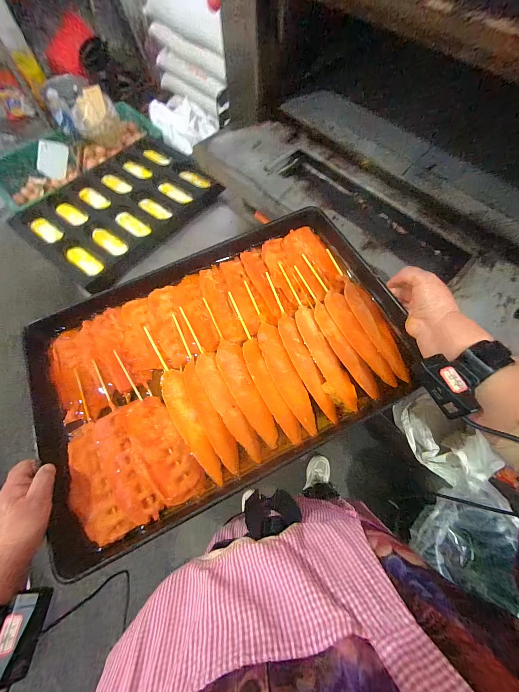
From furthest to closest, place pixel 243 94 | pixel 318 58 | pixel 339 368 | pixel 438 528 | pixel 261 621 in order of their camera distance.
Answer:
pixel 438 528 → pixel 243 94 → pixel 318 58 → pixel 339 368 → pixel 261 621

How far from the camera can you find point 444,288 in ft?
1.098

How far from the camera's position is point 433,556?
2.847 feet

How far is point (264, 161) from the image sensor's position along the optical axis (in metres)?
0.713

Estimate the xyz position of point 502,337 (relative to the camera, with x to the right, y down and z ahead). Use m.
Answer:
(0.478, -0.016, 0.518)

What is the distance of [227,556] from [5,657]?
228 millimetres

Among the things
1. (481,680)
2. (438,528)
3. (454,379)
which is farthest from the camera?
(438,528)

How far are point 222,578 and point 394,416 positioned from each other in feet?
3.677

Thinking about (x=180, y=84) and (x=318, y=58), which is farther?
(x=180, y=84)

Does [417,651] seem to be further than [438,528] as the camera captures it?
No

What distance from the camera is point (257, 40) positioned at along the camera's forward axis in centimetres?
68.2

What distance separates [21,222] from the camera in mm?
900

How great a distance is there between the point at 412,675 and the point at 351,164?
87.1 cm

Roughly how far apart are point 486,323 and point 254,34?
2.946ft

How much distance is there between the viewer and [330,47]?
677mm

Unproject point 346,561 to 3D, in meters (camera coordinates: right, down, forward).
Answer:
(0.077, 0.192, 0.235)

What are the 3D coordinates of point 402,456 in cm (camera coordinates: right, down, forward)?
(60.2, 46.4, 110.4)

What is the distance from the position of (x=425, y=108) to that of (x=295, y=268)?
2.002 feet

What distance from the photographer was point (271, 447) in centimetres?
40.1

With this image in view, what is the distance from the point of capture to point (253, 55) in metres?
0.704

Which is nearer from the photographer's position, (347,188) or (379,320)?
(379,320)

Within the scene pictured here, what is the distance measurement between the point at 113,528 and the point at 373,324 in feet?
1.664

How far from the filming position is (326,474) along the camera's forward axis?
4.063 ft
